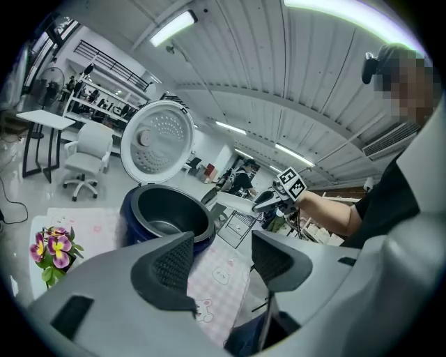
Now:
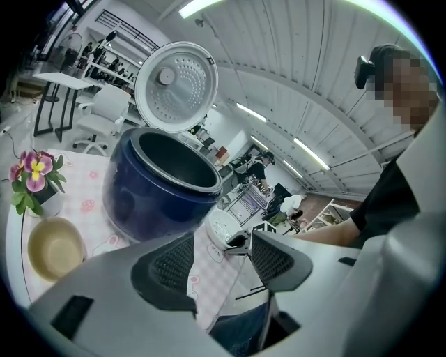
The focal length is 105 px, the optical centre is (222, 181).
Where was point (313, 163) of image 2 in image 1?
[298, 163]
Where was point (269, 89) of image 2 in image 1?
[243, 103]
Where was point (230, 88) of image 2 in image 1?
[207, 108]
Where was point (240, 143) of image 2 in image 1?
[225, 158]
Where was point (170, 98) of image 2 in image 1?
[153, 155]
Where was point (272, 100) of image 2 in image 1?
[248, 113]
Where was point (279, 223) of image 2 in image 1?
[279, 228]
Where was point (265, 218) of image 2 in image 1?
[265, 225]
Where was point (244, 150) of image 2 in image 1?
[231, 163]
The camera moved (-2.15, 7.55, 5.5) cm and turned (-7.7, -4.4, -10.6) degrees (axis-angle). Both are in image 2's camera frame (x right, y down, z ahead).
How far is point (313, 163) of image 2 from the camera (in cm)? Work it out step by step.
In image 1: (298, 163)
Lens distortion: too large to triangulate
Estimated depth ≈ 317.0 cm
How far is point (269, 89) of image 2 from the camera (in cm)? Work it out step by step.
In image 1: (243, 103)
Lens distortion: too large to triangulate
Estimated depth ≈ 198.7 cm
